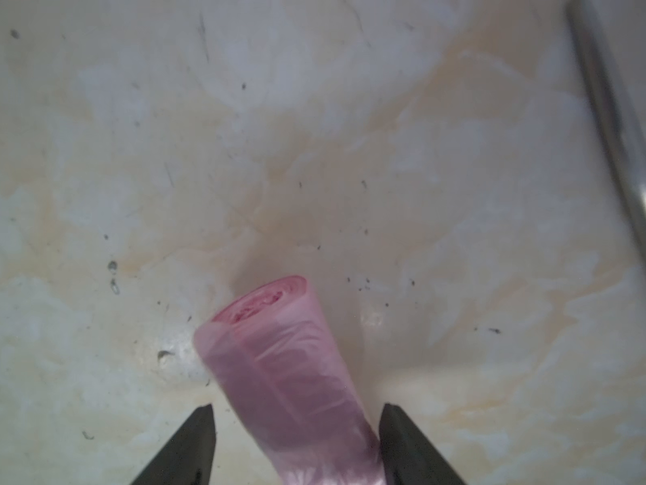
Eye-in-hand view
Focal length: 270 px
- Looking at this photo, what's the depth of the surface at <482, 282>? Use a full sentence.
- The depth of the surface at <482, 282> is 4.2 inches.
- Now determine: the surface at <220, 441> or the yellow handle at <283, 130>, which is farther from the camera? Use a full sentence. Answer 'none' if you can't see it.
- none
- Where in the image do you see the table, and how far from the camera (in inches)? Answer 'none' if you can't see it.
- <295, 147>, 3.5 inches
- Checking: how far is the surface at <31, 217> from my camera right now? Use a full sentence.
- The camera is separated from the surface at <31, 217> by 3.3 inches.
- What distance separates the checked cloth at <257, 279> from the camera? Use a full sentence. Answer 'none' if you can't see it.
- none
